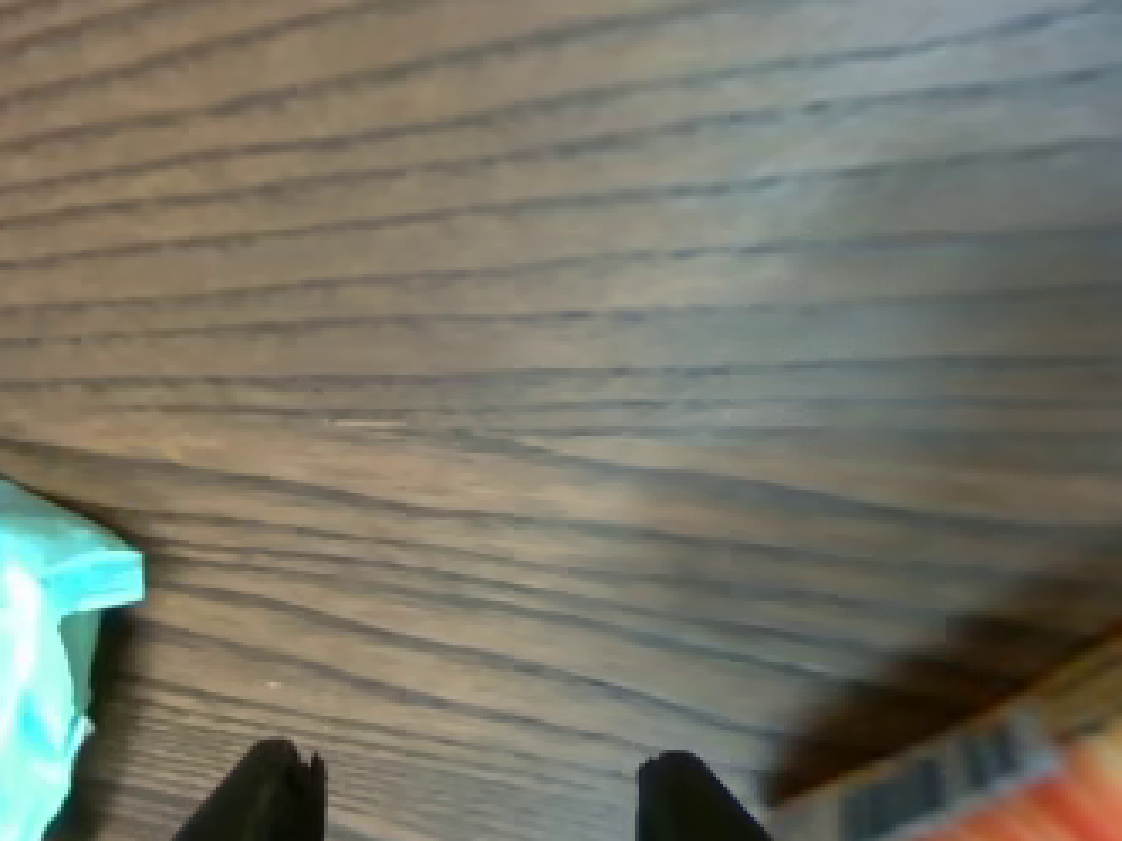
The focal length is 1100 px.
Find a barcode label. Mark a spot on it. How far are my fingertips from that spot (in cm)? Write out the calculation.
Where the fingertips would meet: at (501, 803), depth ~ 9.5 cm
Barcode label: at (991, 758), depth ~ 13.6 cm
Ahead = object depth - fingertip depth = 13.6 - 9.5 = 4.1 cm
Right of the fingertips ~ 6.1 cm
Down from the fingertips ~ 1.0 cm
Straight-line distance = sqrt(ahead**2 + right**2 + down**2) = sqrt(4.1**2 + 6.1**2 + 1.0**2) = 7.4 cm
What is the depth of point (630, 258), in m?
0.160
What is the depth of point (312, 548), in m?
0.187
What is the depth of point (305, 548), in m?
0.188
